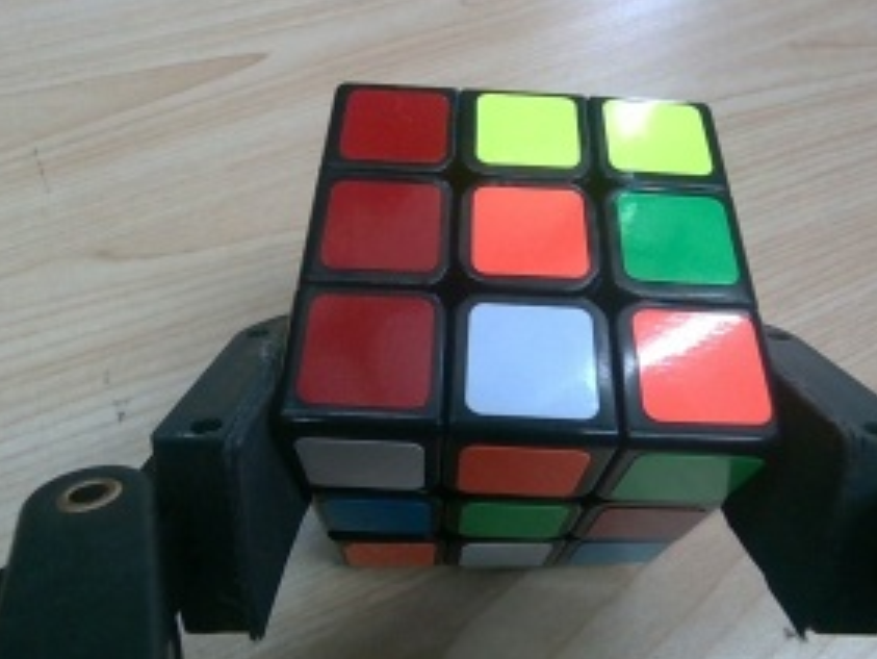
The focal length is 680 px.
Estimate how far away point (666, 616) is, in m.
0.122
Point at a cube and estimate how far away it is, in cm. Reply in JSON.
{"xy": [525, 416], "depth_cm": 7.2}
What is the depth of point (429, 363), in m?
0.074
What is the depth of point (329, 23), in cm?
19.7
